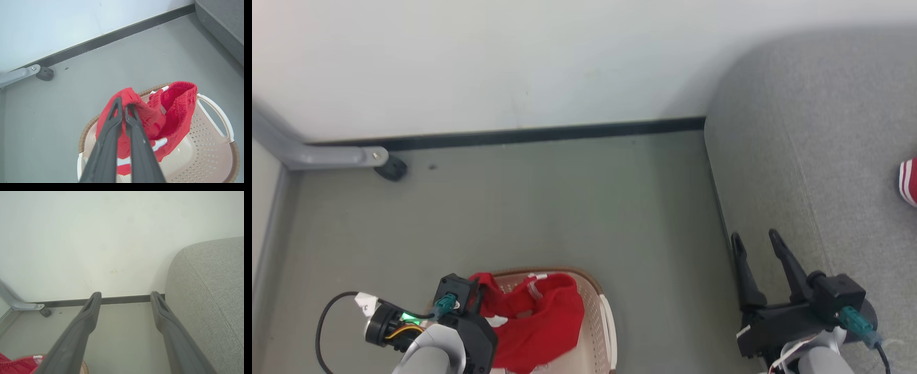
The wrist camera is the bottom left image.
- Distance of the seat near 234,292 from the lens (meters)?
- approx. 0.194 m
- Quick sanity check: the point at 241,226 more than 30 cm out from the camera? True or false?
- true
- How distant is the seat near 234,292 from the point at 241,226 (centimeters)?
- approx. 36.8 cm
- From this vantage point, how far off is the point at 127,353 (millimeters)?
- approx. 481 mm
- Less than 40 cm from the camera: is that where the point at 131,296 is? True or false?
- false
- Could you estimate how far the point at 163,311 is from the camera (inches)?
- approx. 3.2 in
